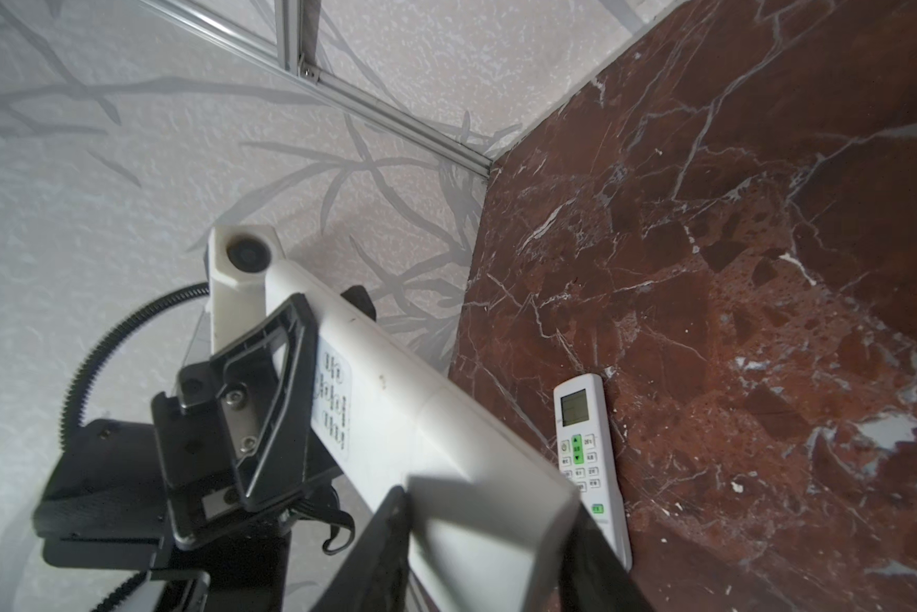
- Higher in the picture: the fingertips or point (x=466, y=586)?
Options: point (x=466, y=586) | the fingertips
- the fingertips
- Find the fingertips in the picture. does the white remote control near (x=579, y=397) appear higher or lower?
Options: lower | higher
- higher
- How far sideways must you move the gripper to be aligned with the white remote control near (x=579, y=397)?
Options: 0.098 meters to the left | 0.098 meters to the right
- 0.098 meters to the right
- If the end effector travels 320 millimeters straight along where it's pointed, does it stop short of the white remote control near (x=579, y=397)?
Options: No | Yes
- No
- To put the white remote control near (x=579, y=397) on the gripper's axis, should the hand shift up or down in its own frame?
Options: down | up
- down
